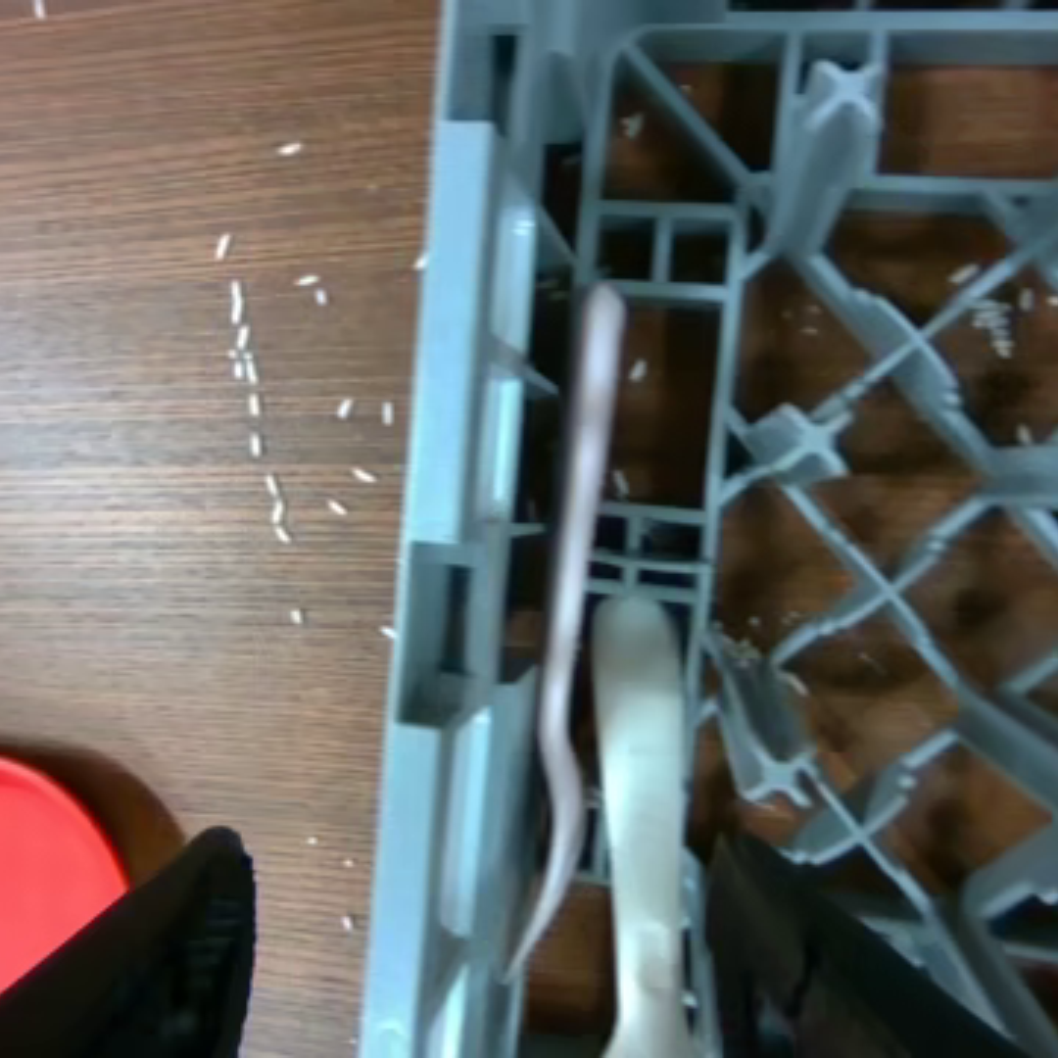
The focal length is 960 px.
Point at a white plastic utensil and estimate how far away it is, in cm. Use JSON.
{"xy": [636, 636], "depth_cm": 22.9}
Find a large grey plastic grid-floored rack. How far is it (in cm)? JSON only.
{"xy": [1053, 474], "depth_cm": 21.0}
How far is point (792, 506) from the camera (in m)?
0.234
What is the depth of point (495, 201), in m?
0.151
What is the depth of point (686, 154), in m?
0.236
